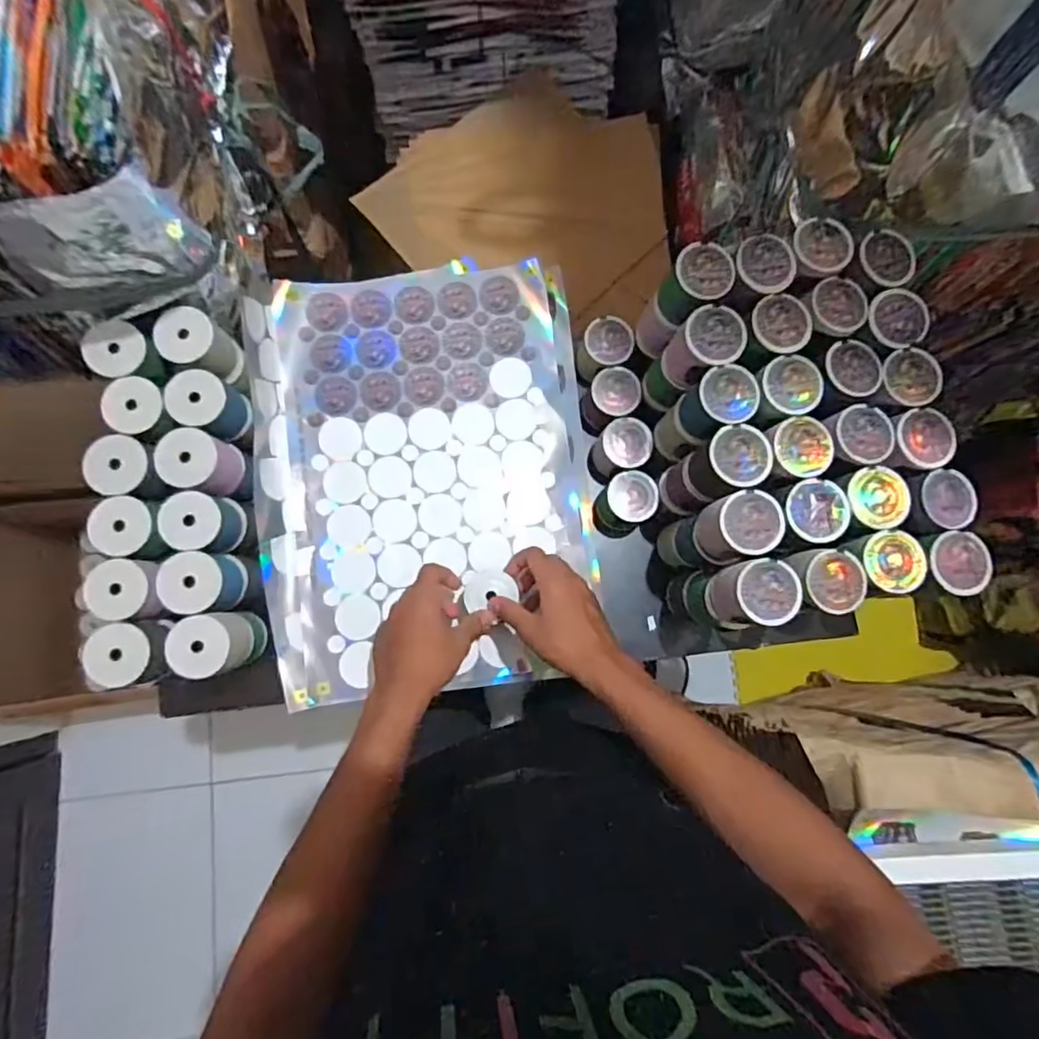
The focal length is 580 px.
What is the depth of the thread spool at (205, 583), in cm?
56.1
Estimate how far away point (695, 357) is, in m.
0.56
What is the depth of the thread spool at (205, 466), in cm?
57.7
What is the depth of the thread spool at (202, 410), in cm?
58.7
